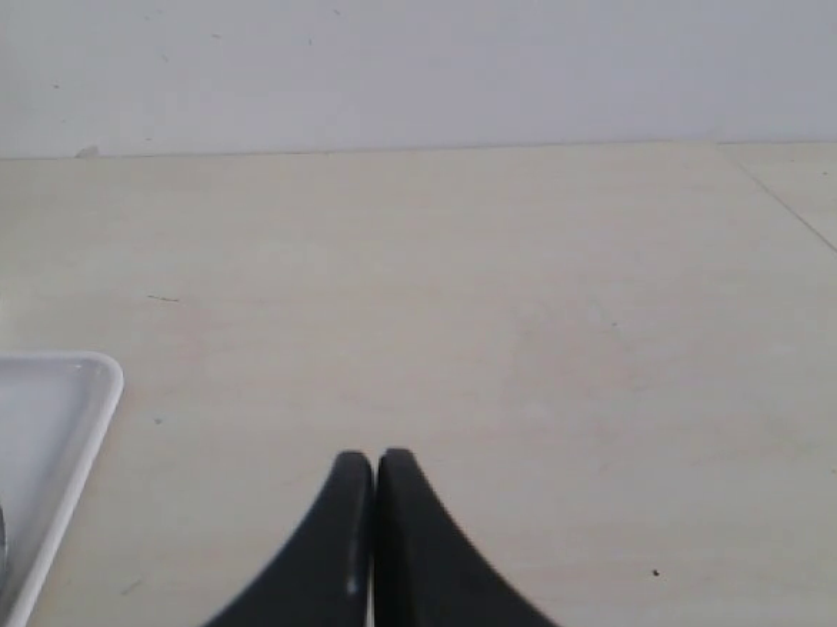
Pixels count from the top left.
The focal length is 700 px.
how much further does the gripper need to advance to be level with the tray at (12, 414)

The approach-axis offset between the TCP and the tray at (12, 414) is 22.5cm.

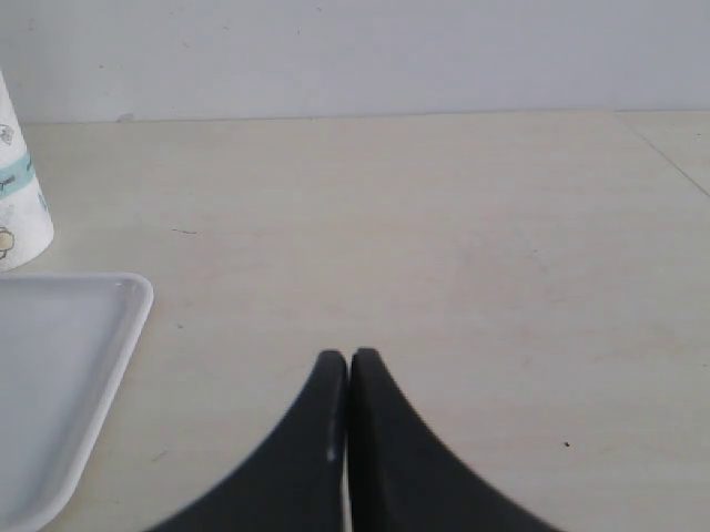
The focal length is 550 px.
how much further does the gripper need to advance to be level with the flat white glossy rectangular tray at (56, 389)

The approach-axis offset between the TCP and the flat white glossy rectangular tray at (56, 389) is 17.1cm.

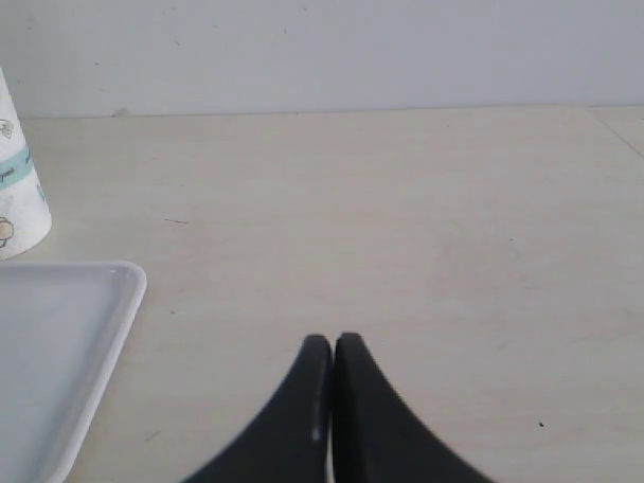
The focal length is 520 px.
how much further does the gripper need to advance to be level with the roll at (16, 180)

The approach-axis offset between the TCP and the roll at (16, 180) is 29.3cm.

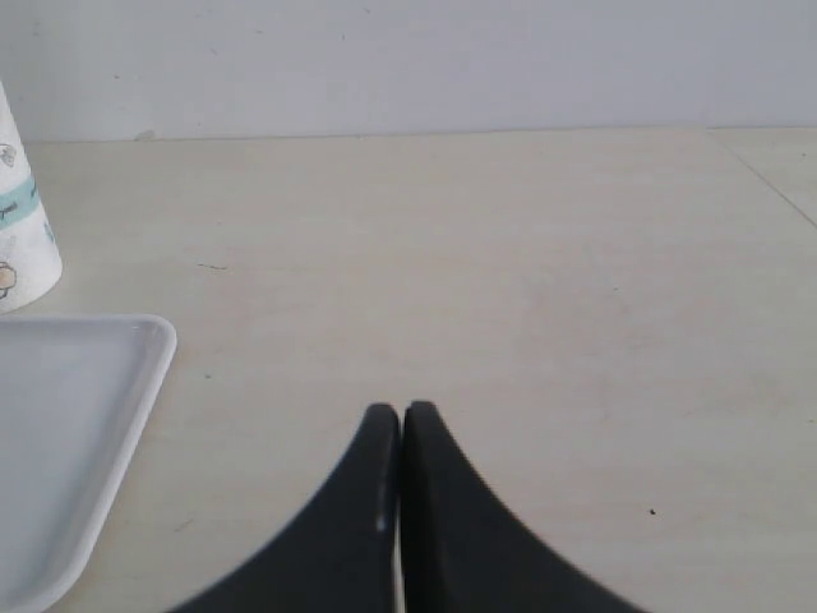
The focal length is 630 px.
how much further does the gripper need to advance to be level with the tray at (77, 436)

The approach-axis offset between the TCP and the tray at (77, 436) is 17.9cm.

